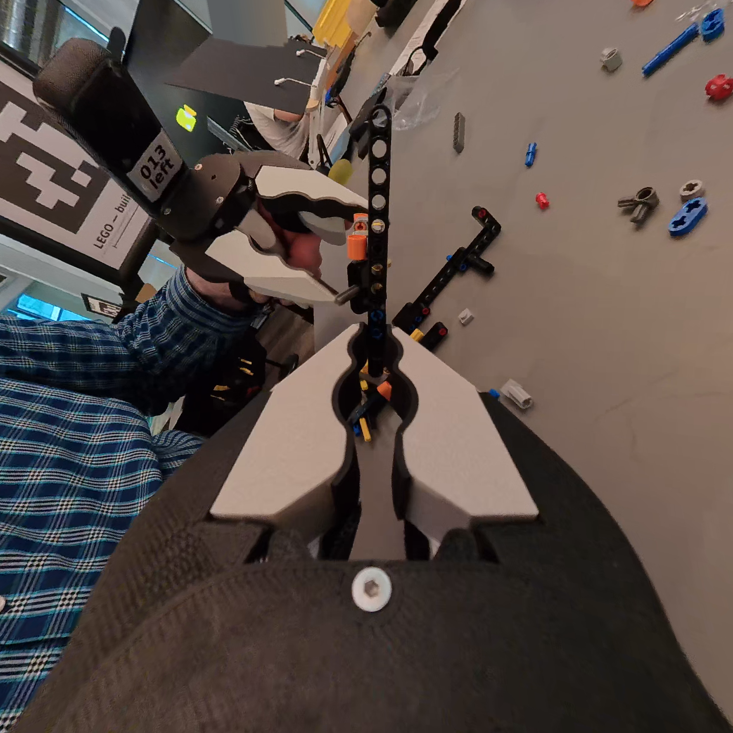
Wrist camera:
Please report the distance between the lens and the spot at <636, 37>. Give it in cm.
roughly 19.4 cm
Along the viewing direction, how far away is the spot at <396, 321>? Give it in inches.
roughly 10.5 in
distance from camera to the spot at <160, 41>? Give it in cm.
roughly 259.8 cm
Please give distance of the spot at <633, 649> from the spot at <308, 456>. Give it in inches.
roughly 2.4 in
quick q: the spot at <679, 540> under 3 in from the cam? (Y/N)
N
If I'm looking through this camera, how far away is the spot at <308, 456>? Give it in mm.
roughly 76 mm
